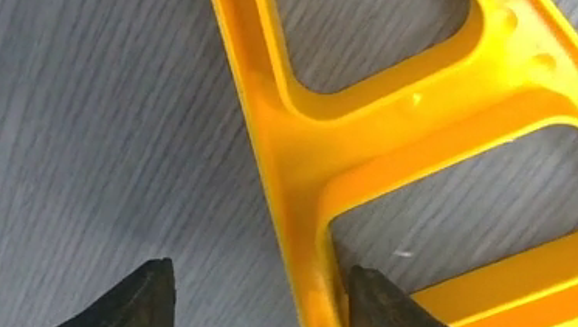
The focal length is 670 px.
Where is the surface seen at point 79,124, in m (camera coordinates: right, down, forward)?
(-0.046, -0.008, 0.146)

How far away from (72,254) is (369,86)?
0.083 m

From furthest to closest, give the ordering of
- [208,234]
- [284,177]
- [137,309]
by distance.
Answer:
[208,234], [284,177], [137,309]

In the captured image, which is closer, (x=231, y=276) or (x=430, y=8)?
(x=430, y=8)

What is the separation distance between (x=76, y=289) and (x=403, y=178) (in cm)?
8.7

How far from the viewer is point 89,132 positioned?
0.480 feet

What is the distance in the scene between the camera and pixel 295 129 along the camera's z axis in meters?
0.130

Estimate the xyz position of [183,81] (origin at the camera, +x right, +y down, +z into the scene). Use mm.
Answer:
(-22, -17, 140)

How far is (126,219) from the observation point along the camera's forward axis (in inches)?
6.10

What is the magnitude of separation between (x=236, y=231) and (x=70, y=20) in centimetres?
5.8

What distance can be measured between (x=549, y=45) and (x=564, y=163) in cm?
3.1

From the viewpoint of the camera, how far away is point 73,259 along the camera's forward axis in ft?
0.528

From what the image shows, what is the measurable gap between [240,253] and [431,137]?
54 mm

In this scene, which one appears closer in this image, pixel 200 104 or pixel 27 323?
pixel 200 104

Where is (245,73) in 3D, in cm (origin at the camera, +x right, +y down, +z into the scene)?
(-0.8, -1.6, 12.4)

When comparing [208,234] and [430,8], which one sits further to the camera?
[208,234]

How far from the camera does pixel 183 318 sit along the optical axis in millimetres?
166

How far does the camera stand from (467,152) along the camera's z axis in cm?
12.8

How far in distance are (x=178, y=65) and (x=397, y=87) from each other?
4.5 cm

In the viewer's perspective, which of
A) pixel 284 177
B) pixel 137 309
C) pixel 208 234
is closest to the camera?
pixel 137 309

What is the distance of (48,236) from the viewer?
0.521ft

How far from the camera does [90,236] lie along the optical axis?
0.518 feet

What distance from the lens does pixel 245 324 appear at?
16.6 centimetres
